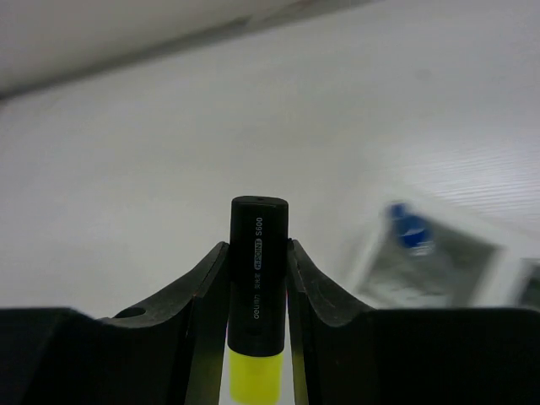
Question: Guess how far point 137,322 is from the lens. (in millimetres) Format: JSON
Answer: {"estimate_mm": 62}

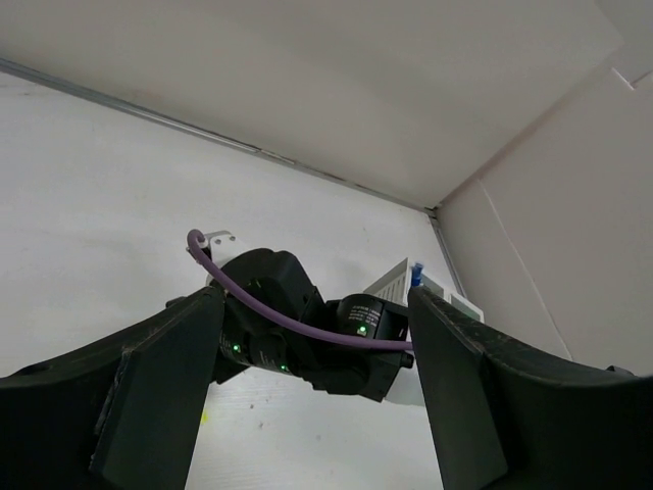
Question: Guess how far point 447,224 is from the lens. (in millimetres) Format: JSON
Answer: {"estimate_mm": 1111}

